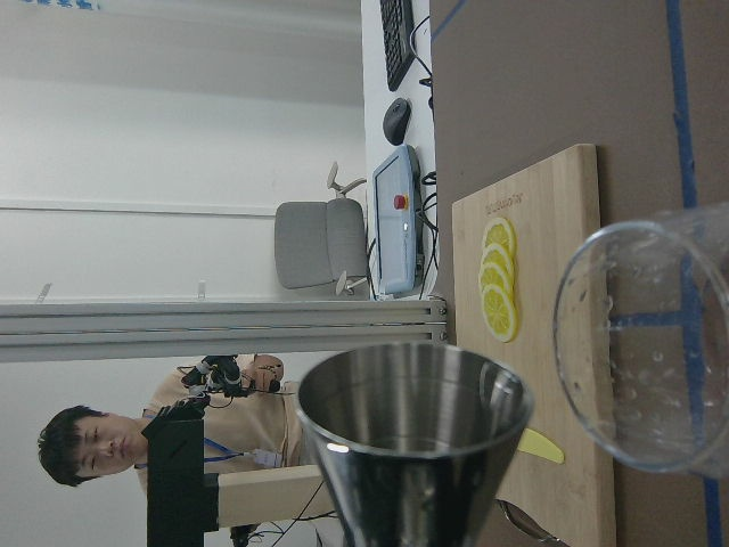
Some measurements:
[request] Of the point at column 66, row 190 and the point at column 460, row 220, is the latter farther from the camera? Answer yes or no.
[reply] No.
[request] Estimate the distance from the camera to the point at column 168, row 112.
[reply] 257.0 cm.
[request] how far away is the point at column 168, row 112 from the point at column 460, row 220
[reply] 233.4 cm.
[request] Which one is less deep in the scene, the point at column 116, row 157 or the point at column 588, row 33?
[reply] The point at column 588, row 33.
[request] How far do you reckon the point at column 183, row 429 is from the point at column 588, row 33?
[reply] 109.8 cm.
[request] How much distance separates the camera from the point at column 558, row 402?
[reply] 45.1 cm.
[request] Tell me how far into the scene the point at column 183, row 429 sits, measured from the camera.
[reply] 118.7 cm.
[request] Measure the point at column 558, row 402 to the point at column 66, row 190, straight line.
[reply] 251.9 cm.
